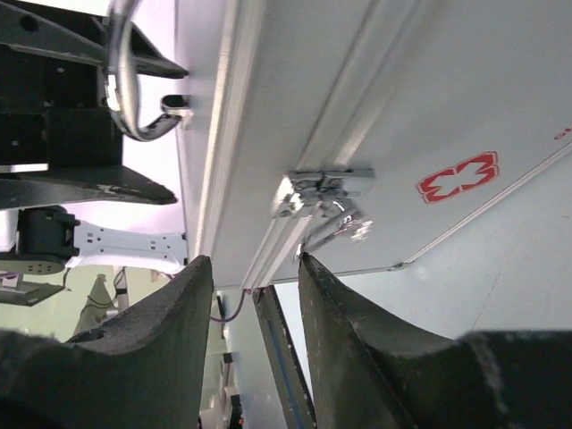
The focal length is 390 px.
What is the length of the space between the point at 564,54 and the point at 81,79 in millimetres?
243

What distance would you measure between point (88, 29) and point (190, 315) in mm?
194

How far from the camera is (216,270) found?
0.21 meters

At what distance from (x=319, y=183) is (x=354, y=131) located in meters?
0.03

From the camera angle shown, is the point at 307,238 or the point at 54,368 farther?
the point at 307,238

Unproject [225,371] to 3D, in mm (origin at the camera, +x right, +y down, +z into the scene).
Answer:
(-176, 455, 1098)

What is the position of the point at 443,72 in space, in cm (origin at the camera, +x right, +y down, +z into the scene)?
(4.5, -4.1, 11.3)

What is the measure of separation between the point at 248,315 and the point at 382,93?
0.76 metres

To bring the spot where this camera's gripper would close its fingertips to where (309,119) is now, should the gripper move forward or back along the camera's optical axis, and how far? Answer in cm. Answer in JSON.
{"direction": "back", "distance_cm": 3.1}

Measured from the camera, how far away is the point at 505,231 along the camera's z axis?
213 mm

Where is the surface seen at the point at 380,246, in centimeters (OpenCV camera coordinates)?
(5.7, 2.0, 24.1)

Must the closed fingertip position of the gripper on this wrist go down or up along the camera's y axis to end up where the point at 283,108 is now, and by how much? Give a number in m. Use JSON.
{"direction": "up", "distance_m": 0.048}

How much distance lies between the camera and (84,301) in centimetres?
111.1

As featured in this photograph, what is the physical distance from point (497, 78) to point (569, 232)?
10.0 centimetres

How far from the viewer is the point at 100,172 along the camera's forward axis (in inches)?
9.33

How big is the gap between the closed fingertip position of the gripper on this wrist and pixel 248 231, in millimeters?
30

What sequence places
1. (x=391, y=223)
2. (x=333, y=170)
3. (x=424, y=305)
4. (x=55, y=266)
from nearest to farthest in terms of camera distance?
(x=333, y=170) → (x=391, y=223) → (x=424, y=305) → (x=55, y=266)

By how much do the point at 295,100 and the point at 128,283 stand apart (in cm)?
112.4

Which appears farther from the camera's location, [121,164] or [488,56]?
[121,164]

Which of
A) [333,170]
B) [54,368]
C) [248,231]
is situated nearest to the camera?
[54,368]

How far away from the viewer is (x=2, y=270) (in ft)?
1.61

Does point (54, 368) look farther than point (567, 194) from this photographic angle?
No

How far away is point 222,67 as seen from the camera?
0.10m

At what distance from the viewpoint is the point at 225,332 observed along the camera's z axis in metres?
1.15

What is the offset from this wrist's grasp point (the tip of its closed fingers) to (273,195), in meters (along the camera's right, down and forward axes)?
(0.007, -0.025, 0.004)

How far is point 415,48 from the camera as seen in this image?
10.3cm

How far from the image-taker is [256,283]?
0.795 feet
